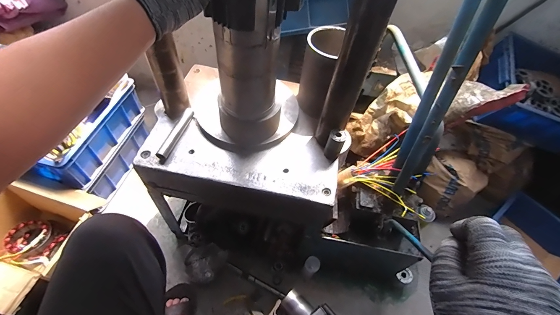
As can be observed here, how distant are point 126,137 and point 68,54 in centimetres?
81.8

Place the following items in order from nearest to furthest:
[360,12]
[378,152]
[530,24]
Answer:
[360,12], [378,152], [530,24]

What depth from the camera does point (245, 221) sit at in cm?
86.5

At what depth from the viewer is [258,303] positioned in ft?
2.77

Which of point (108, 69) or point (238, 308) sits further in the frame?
point (238, 308)

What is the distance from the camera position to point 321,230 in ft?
2.39

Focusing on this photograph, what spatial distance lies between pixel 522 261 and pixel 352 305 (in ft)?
2.52

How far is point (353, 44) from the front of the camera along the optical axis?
0.47 m

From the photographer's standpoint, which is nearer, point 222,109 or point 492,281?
point 492,281

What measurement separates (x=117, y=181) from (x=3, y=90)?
856mm

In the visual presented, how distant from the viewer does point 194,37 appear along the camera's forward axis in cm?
117.5

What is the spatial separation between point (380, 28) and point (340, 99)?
157mm

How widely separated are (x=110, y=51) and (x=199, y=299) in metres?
0.77

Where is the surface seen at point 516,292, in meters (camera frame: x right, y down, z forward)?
(0.175, 0.100, 0.200)

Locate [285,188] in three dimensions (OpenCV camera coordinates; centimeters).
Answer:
(1.2, 6.8, 60.1)

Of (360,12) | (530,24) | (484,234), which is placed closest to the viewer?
(484,234)

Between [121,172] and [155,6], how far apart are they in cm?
87.1

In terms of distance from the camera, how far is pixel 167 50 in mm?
558

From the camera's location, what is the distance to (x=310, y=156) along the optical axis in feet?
2.15

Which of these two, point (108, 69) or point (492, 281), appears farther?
point (108, 69)

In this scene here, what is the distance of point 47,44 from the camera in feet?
0.90

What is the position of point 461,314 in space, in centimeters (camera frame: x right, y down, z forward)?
(14.3, 12.4, 21.5)

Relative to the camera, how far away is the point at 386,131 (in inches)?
30.15
